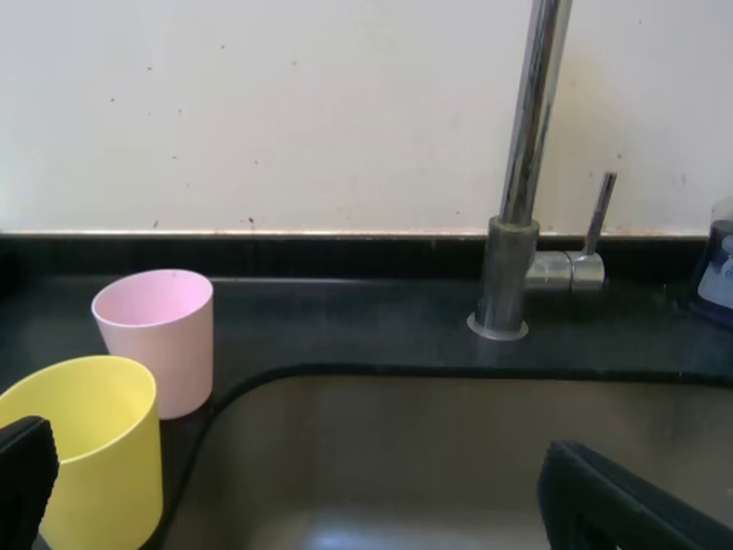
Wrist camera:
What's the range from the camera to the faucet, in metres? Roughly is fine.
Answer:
approximately 0.36 m
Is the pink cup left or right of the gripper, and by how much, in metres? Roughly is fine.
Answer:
left 0.09 m
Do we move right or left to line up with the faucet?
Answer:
right
